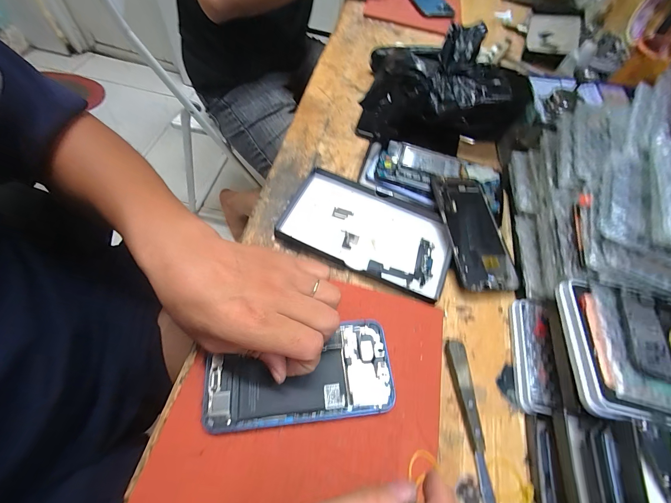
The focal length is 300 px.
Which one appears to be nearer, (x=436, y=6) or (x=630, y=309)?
(x=630, y=309)

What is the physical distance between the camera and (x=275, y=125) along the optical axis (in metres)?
0.683

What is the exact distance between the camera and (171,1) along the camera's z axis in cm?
105.3

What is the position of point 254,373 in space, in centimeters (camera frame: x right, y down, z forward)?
(-6.4, 9.7, 23.6)

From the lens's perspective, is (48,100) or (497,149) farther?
(497,149)

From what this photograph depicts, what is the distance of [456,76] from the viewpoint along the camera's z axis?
375mm

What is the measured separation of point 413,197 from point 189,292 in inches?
10.31

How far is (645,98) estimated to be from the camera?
266mm

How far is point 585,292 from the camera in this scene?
0.242 metres

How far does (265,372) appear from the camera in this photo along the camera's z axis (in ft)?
0.777

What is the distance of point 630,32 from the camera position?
0.542 m

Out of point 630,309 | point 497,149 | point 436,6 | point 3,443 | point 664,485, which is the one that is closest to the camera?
point 664,485

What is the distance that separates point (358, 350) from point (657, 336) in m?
0.215

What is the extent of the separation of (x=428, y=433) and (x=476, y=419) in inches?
1.63

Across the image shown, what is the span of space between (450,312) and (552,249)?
114 millimetres

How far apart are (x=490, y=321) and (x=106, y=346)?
1.380 feet

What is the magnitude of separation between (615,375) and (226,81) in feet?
2.579

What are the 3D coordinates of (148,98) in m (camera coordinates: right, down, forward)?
(-0.902, -0.739, 1.436)

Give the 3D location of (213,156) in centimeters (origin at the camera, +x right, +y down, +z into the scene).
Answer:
(-49.8, -38.6, 121.3)

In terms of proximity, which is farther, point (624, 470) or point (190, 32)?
point (190, 32)

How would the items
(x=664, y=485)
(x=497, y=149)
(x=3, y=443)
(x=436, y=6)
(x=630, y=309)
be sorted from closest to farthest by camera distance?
(x=664, y=485) → (x=630, y=309) → (x=3, y=443) → (x=497, y=149) → (x=436, y=6)

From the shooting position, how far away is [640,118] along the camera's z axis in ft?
0.852

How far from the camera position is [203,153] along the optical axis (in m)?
1.204
